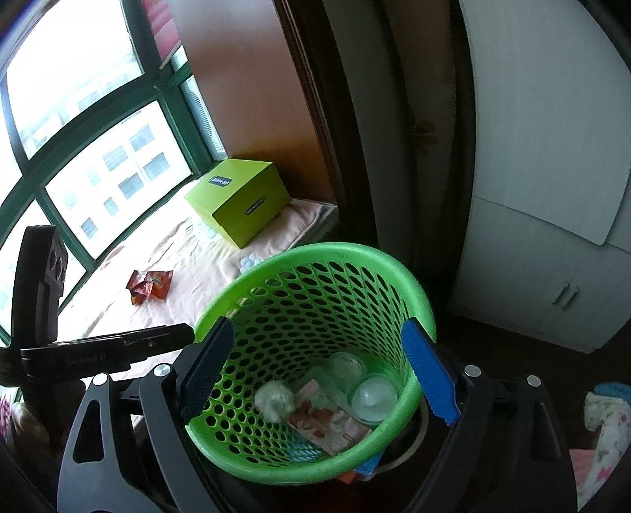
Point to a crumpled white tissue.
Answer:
[273,399]

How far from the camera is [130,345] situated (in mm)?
108

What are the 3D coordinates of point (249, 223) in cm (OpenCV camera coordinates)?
(-11.8, -5.6, 41.1)

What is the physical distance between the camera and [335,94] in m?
0.316

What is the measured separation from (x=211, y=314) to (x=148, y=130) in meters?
0.871

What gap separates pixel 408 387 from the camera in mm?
141

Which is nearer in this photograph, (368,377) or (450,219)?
(368,377)

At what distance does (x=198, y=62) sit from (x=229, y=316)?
19.72 inches

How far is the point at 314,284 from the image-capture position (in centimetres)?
33.8

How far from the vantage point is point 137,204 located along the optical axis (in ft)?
2.505

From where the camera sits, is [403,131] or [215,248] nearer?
[215,248]

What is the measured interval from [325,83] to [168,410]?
38.9 cm

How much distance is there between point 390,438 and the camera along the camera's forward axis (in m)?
0.118

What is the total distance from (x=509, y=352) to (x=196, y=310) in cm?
92.7

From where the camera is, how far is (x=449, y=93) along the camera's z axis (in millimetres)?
402

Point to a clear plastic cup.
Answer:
(373, 397)

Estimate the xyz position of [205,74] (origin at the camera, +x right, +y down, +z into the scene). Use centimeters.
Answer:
(-23.2, -37.3, 35.9)

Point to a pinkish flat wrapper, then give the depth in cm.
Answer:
(327, 427), 29.0 cm

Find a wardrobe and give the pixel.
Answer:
[552, 197]

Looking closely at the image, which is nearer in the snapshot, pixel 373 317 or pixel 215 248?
pixel 373 317

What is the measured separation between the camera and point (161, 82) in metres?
0.606
